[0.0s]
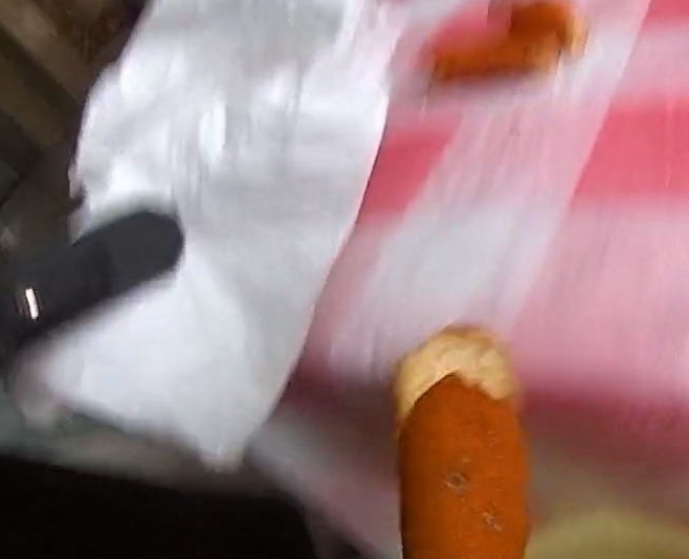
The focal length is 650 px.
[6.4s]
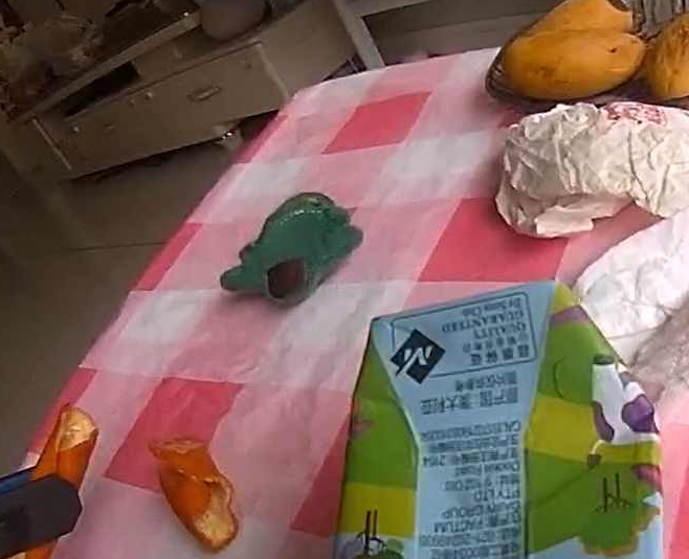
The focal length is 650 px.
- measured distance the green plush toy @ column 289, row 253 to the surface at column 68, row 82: 217.7 centimetres
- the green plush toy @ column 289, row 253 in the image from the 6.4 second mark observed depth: 27.0 centimetres
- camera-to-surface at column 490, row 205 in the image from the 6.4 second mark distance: 26.8 centimetres
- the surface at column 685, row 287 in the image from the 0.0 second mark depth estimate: 12.5 centimetres
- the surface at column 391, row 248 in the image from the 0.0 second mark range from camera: 19.6 centimetres
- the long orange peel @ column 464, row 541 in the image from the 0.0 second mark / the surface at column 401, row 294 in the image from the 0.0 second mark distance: 8.2 centimetres
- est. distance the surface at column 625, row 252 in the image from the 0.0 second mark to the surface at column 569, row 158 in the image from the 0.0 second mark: 4.8 centimetres
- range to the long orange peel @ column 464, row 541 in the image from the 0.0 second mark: 10.7 centimetres
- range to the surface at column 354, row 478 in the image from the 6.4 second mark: 11.5 centimetres
